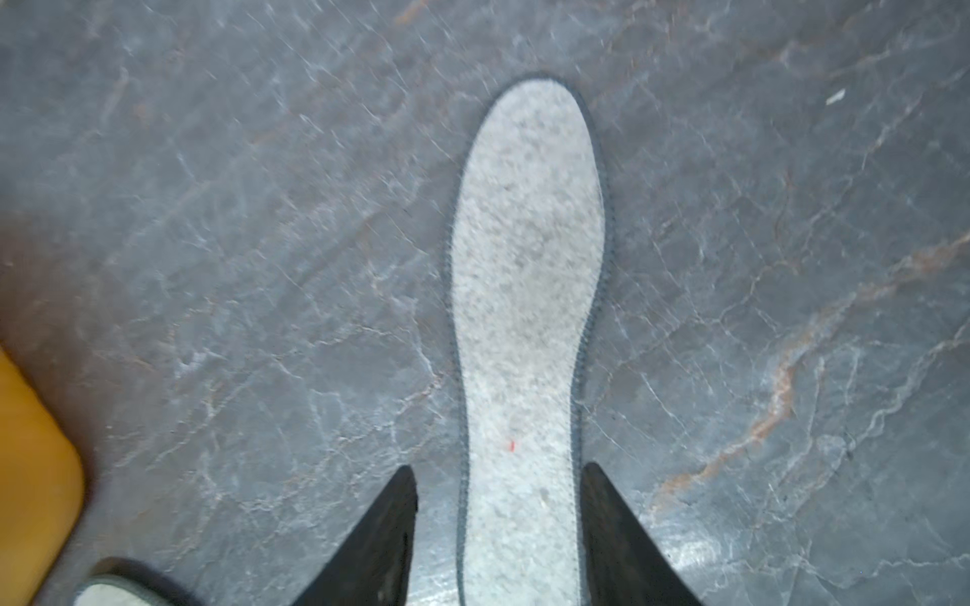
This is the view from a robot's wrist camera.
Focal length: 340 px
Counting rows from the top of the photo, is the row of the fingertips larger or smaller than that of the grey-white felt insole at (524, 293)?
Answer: Larger.
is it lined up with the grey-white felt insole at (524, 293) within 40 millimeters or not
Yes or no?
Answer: Yes.
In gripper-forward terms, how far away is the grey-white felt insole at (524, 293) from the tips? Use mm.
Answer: 85 millimeters.
